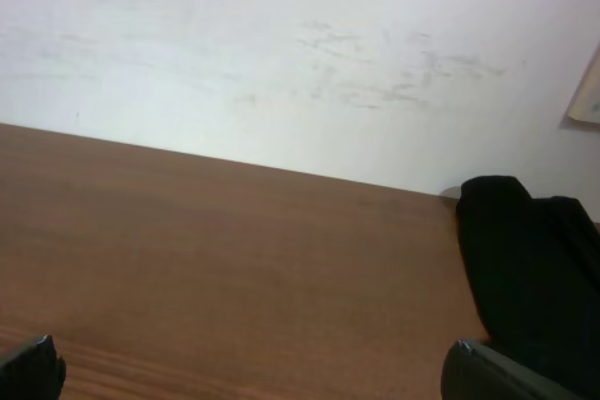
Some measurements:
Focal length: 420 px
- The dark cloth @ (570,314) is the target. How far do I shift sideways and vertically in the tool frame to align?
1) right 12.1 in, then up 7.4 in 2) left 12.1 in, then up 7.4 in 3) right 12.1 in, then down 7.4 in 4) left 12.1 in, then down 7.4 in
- 3
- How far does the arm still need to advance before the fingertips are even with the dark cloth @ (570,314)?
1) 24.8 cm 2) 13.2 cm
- 1
